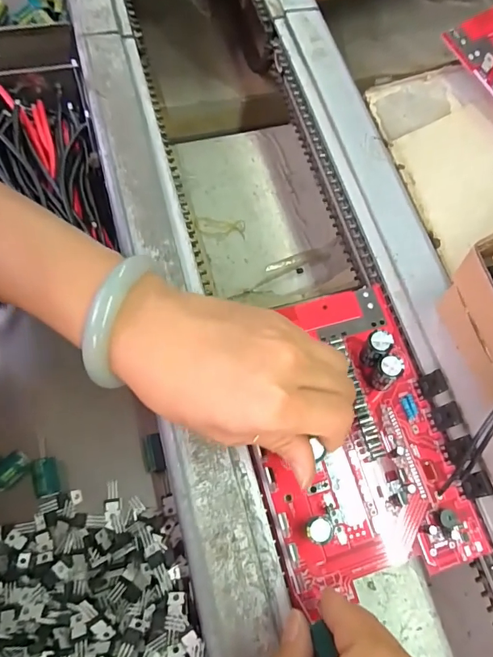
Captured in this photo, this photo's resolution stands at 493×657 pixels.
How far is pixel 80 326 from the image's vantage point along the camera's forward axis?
0.227 m

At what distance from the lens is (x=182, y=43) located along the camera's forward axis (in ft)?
1.950

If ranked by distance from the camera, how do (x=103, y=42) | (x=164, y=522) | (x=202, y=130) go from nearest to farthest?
(x=164, y=522) < (x=103, y=42) < (x=202, y=130)

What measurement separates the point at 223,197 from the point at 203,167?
0.048m

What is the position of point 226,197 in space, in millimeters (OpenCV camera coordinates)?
(-16, -142, 503)

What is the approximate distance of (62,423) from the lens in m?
0.413

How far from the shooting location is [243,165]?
51.8 centimetres

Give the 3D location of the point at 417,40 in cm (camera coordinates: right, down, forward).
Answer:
(22.8, -36.9, 56.8)

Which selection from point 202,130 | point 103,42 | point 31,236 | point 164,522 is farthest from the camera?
point 202,130

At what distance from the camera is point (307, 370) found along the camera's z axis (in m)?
0.212

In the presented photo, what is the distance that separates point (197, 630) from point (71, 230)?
0.798 ft

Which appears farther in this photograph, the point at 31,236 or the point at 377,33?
the point at 377,33

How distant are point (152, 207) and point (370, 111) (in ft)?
0.708

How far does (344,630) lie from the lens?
0.562 feet

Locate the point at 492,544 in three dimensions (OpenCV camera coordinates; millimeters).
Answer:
(160, 140, 253)

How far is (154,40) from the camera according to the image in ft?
1.944

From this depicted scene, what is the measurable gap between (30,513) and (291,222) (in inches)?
14.19

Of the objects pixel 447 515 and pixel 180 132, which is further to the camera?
pixel 180 132

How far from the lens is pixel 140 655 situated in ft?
0.831

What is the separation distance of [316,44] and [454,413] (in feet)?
1.207

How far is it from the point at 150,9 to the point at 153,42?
50 millimetres

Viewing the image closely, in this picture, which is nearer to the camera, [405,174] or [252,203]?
[405,174]

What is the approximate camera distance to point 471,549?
0.832 feet
